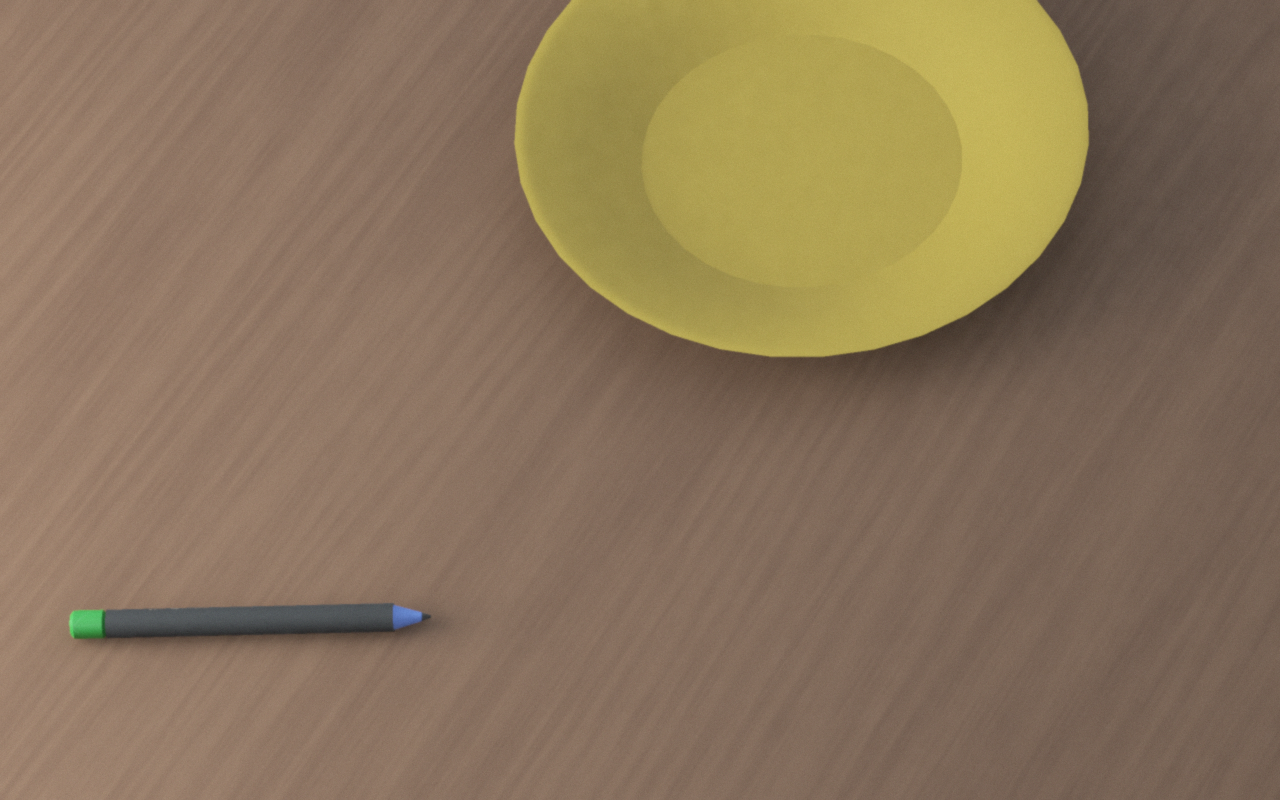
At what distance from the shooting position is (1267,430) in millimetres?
1331

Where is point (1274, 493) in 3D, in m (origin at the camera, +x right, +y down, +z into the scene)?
(0.181, 0.027, 1.318)

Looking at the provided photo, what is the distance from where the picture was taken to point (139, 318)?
1371 millimetres

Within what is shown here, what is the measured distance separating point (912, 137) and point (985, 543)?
0.476 feet

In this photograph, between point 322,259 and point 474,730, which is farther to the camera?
point 322,259

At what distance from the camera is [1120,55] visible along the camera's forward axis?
141.3 centimetres

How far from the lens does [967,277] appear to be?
4.420 ft

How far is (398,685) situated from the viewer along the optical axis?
129.4 cm

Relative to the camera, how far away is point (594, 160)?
138.5 centimetres

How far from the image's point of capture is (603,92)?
1399 millimetres

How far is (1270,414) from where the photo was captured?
4.376ft

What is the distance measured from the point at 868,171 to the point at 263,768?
26.5 cm

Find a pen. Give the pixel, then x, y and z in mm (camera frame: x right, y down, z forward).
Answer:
(241, 620), at (-112, 62, 1299)

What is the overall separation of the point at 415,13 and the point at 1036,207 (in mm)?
211

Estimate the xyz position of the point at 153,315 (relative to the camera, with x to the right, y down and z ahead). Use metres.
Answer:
(-0.144, -0.025, 1.372)

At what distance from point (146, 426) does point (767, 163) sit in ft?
0.665

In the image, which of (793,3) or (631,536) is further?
(793,3)

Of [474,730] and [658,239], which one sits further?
[658,239]
